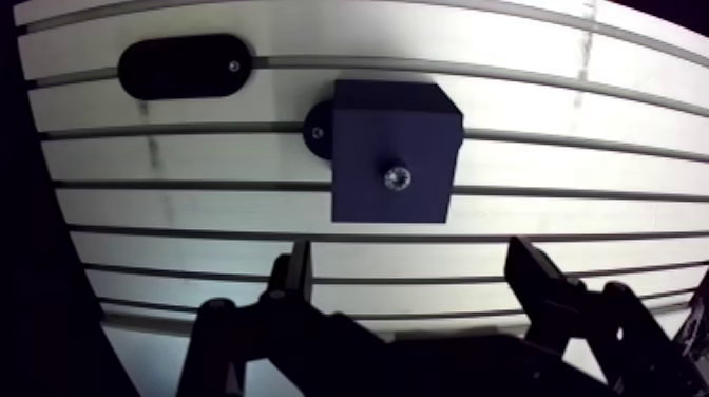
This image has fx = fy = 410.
Any idea how wide the block at [364, 148] is?
[A] 7.6 cm [B] 15.6 cm [C] 31.9 cm
A
